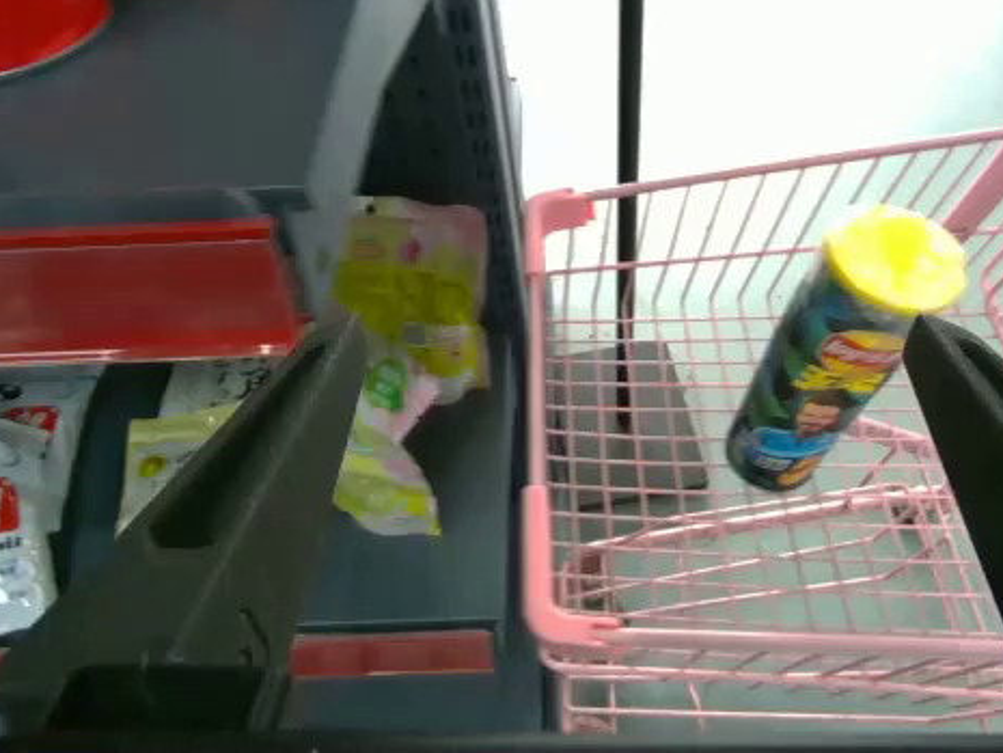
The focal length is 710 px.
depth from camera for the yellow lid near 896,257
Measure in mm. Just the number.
314
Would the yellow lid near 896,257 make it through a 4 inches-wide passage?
yes
